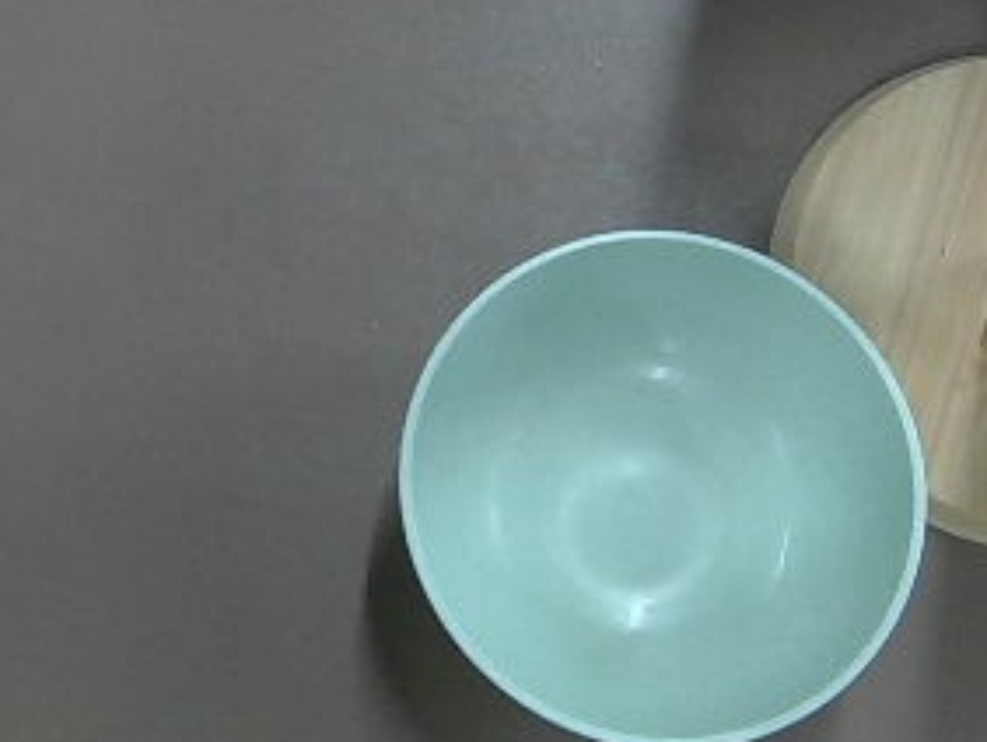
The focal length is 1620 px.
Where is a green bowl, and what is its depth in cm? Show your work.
Location: (663, 456)
Edge pixels: (400, 490), (922, 490)
Size in the image = 922 - 400 = 522 px
Physical size ≈ 13.4 cm
Depth = focal length × physical size / size in the image = 1620 × 13.4 / 522 = 41.6 cm
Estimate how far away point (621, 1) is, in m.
0.514
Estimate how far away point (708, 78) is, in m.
0.506
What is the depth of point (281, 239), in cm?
49.4
